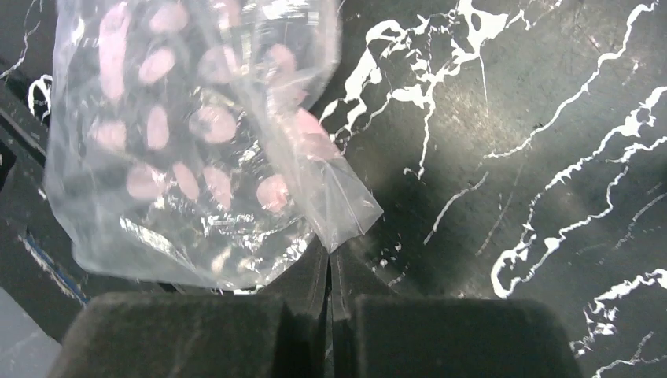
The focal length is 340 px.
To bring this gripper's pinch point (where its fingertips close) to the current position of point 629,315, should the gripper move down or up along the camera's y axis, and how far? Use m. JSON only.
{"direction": "down", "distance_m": 0.046}

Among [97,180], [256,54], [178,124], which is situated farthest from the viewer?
[97,180]

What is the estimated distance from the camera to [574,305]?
7.31 inches

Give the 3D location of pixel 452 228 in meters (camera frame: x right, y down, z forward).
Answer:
(0.069, 0.021, 0.198)

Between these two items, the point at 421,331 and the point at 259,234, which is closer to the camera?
the point at 421,331

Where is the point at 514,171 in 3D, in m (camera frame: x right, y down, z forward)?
(0.099, -0.012, 0.186)

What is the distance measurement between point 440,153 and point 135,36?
21.9 cm

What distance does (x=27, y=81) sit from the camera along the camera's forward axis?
0.27 meters

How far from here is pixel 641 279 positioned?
0.577ft

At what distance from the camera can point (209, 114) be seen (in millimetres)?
223

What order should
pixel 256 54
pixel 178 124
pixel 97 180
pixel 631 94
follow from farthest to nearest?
pixel 97 180 → pixel 178 124 → pixel 256 54 → pixel 631 94

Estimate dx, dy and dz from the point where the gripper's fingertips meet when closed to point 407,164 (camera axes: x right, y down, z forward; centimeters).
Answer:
(4.5, -3.6, 5.1)

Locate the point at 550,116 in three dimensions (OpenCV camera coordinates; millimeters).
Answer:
(114, -40, 178)

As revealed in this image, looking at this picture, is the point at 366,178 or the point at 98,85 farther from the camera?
the point at 98,85

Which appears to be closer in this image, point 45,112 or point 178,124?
point 178,124

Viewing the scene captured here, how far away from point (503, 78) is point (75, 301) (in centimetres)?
35.7

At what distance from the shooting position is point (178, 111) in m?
0.23

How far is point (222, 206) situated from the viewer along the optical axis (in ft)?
0.75

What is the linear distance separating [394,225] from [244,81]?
0.13 meters

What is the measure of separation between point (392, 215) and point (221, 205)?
0.11m

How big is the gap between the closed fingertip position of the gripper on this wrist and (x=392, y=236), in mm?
70

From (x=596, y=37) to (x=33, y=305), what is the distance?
45.1 centimetres

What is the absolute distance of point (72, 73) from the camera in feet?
0.83

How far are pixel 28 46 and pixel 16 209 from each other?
136mm

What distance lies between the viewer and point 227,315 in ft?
0.11

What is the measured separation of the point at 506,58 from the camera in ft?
0.59

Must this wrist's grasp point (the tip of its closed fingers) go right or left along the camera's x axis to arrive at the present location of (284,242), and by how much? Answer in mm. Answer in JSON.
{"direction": "left", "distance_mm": 30}
